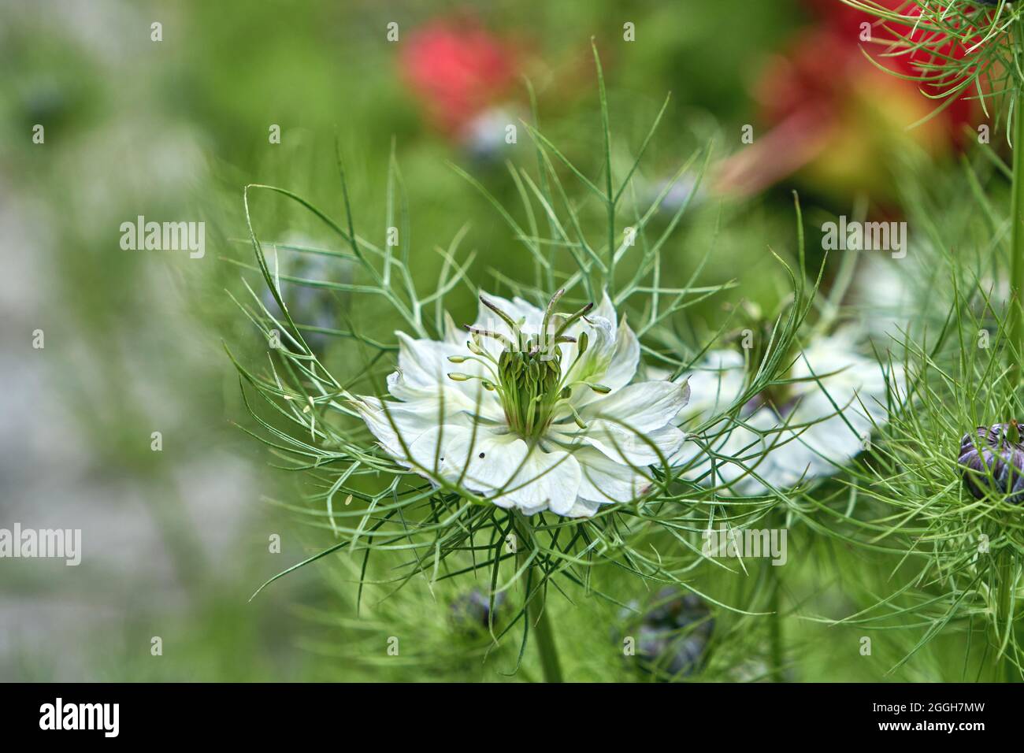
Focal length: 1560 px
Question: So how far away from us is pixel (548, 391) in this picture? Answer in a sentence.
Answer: Pixel (548, 391) has a depth from the camera of 8.2 inches.

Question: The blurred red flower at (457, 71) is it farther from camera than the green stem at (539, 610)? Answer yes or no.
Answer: Yes.

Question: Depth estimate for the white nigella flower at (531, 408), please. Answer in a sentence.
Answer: The depth of the white nigella flower at (531, 408) is 8.1 inches.

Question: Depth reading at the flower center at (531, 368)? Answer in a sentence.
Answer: In camera coordinates, the flower center at (531, 368) has a depth of 8.2 inches.

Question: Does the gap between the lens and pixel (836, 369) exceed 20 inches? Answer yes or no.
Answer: No.

